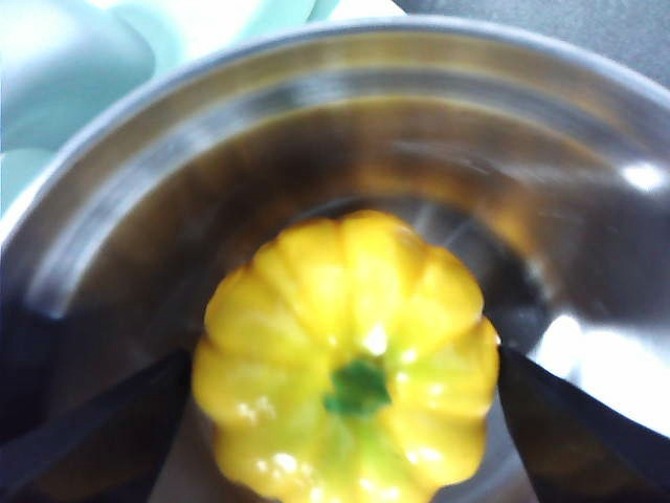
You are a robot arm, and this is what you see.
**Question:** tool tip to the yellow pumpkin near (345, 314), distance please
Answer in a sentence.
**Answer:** Measured at the fingertips, my distance to the yellow pumpkin near (345, 314) is 2.9 centimetres.

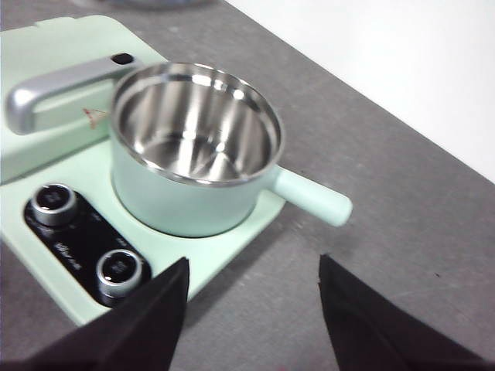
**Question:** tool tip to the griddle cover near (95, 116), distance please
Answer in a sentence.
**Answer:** Measured at the fingertips, my distance to the griddle cover near (95, 116) is 29.4 centimetres.

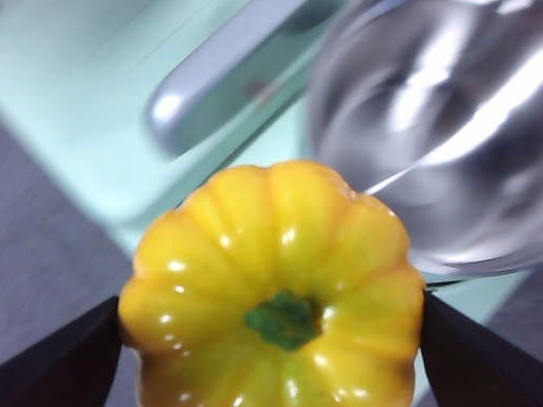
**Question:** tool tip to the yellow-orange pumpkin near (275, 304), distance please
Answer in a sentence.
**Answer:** Measured at the fingertips, my distance to the yellow-orange pumpkin near (275, 304) is 2.5 centimetres.

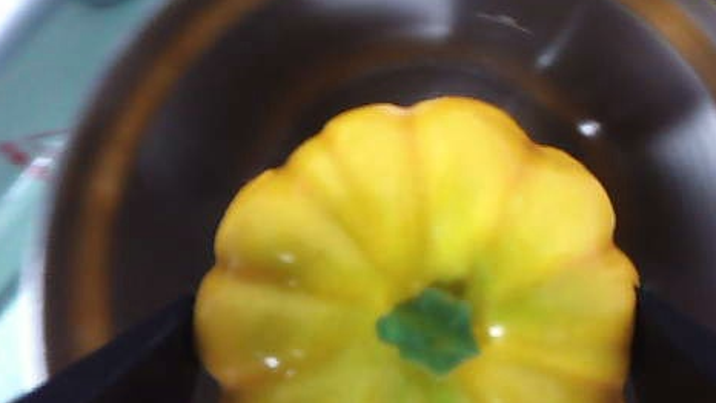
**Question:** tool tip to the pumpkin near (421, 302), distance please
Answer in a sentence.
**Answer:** Measured at the fingertips, my distance to the pumpkin near (421, 302) is 2.7 centimetres.

